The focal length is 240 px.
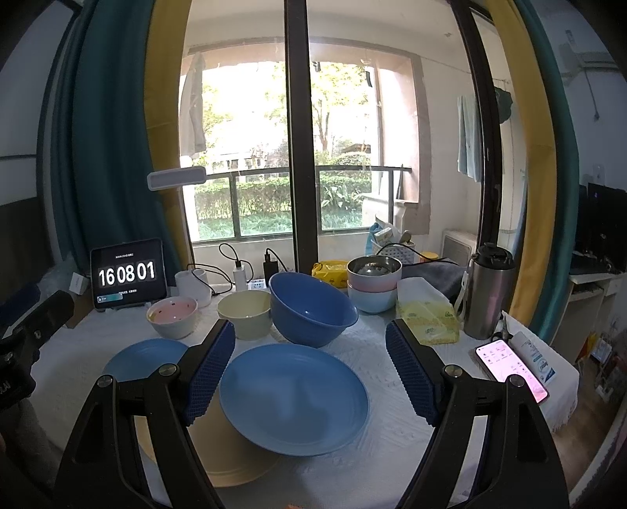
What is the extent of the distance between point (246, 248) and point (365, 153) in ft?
4.712

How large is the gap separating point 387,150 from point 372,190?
0.442 meters

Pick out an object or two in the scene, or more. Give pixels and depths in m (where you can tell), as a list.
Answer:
- tissue pack (424, 321): 0.385 m
- phone (509, 368)
- steel flask (489, 291): 0.330 m

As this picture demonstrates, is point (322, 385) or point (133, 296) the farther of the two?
point (133, 296)

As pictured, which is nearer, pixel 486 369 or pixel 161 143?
pixel 486 369

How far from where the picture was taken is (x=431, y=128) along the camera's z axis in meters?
1.916

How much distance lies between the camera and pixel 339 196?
2.252 metres

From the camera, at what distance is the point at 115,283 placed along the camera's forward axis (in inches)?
20.08

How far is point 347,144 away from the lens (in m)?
2.100

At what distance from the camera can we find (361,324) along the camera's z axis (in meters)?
0.474

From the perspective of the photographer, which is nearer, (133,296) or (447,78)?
(133,296)

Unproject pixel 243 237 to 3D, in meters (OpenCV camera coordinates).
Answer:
(-0.611, -0.169, 2.132)

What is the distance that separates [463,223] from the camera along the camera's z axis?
225.3 centimetres

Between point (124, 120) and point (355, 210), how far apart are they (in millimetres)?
2126

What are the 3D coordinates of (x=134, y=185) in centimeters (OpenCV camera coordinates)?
(-48.4, -19.4, 51.1)

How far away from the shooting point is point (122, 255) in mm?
536

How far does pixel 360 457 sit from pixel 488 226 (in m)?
1.059

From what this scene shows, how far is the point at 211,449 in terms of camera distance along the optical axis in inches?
8.24
